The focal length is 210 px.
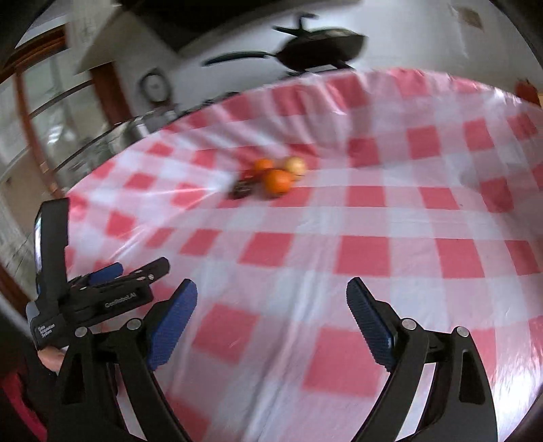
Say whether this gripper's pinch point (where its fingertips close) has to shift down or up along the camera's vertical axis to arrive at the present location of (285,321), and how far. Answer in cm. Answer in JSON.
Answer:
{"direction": "down", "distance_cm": 5.0}

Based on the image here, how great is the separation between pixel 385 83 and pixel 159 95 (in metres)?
1.27

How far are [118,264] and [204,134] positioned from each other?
1.064ft

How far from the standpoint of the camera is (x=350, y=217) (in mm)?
255

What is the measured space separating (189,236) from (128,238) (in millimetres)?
155

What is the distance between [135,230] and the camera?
14.05 inches

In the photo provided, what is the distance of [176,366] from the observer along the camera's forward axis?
0.15 meters

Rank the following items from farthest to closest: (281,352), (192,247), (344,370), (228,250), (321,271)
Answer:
(192,247), (228,250), (321,271), (281,352), (344,370)

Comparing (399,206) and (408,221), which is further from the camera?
(399,206)

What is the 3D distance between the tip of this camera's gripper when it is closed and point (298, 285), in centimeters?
7.9

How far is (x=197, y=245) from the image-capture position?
0.30 m

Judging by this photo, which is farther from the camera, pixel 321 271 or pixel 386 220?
pixel 386 220

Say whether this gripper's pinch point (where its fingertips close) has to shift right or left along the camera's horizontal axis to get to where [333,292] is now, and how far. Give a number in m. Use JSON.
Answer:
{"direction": "right", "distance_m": 0.056}

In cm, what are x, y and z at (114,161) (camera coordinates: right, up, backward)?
(-35.3, 14.3, -34.9)

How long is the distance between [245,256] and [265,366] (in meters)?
0.14

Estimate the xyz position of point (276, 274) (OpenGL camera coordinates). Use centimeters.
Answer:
(0.4, -5.2, -21.9)

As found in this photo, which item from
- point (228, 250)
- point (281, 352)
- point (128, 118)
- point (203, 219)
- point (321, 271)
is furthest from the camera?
point (128, 118)

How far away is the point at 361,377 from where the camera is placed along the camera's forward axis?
0.11m

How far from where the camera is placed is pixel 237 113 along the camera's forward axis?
1.173 feet

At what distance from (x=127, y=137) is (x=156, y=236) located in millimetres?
949

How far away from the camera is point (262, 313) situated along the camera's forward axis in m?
0.19

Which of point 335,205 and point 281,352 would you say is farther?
point 335,205

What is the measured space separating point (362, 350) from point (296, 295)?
3.29 inches

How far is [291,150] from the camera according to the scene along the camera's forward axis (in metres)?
0.38

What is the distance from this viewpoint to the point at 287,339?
6.25 inches

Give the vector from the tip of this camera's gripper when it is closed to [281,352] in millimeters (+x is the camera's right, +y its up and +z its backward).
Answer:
(7, -69, -22)

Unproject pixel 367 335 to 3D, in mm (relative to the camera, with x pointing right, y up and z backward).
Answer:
(43, -50, -78)
